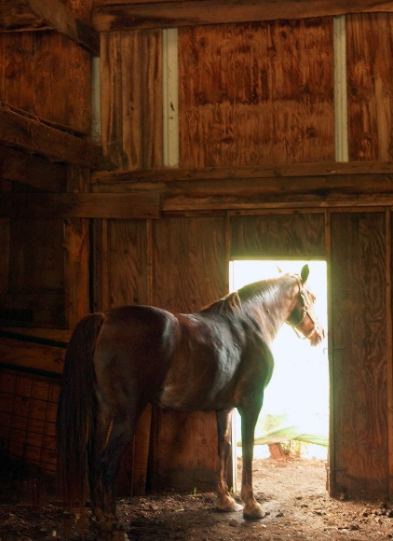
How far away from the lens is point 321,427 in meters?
8.38

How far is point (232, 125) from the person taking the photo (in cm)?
615

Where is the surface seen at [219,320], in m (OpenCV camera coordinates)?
(0.18, 0.40, 5.55)

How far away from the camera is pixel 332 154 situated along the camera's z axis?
597cm

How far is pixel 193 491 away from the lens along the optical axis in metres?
6.10

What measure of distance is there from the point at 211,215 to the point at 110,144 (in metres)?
1.18

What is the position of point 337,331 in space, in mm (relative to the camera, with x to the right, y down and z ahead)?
(1230, 529, 6003)

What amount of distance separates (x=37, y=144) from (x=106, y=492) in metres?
2.53

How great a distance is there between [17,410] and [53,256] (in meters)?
1.44

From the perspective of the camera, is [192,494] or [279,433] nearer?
[192,494]

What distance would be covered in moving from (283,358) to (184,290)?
3.28 m

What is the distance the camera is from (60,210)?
6256 millimetres

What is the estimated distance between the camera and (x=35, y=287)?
646 centimetres

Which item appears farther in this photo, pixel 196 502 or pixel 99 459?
pixel 196 502

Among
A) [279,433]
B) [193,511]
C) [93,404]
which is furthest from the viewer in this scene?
[279,433]

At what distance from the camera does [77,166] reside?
6211 mm

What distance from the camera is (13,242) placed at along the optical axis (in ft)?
21.3

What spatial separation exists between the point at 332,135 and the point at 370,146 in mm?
335

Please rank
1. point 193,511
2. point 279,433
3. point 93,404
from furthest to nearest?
point 279,433 > point 193,511 > point 93,404

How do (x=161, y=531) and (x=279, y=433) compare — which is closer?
(x=161, y=531)

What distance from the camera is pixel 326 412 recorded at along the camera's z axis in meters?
8.67

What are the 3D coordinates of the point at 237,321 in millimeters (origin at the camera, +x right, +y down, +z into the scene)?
(333, 416, 5656)

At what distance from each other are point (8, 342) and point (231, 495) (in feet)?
7.91
